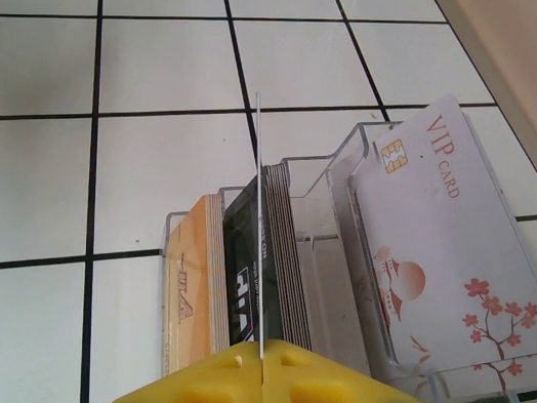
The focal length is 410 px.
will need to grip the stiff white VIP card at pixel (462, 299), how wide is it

4.0 centimetres

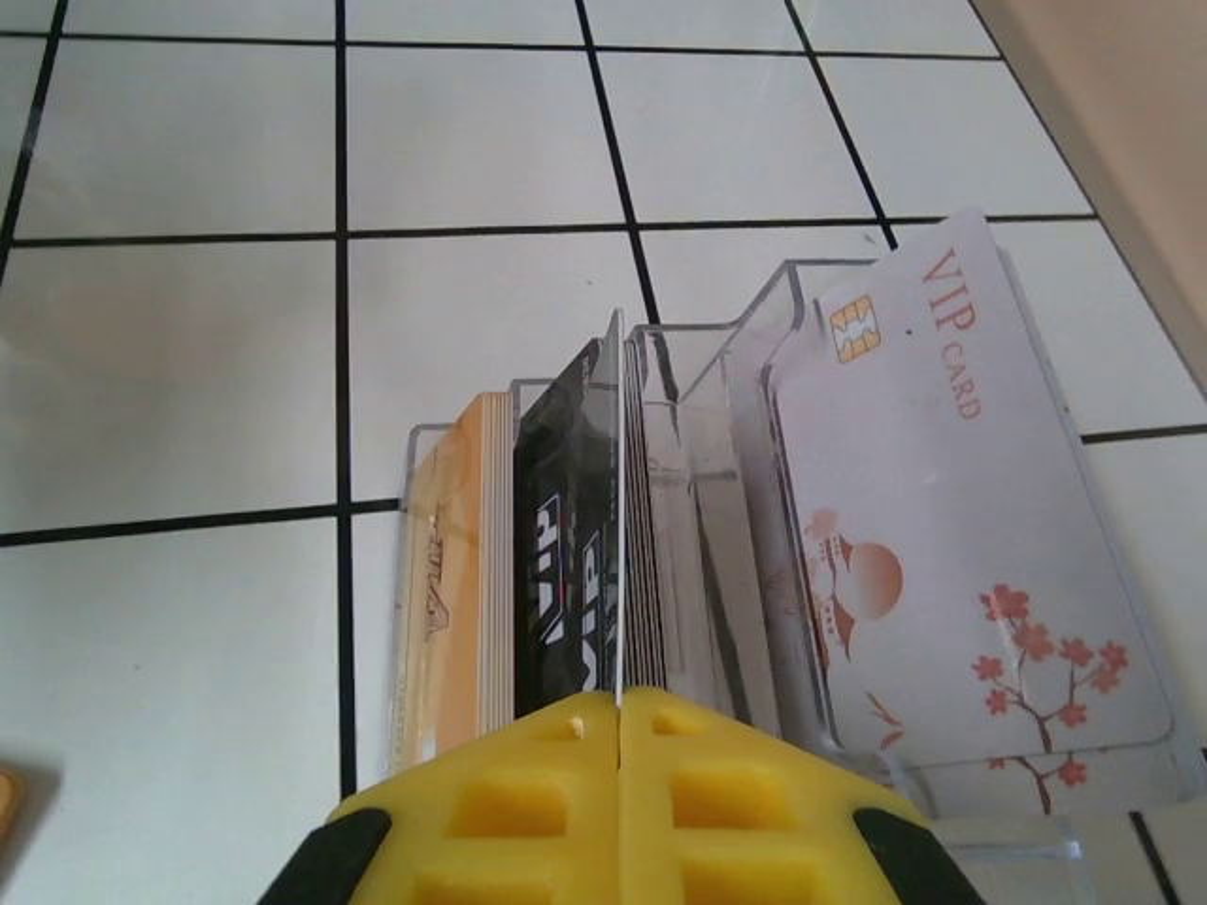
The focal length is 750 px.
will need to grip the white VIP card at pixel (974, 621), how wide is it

4.3 centimetres

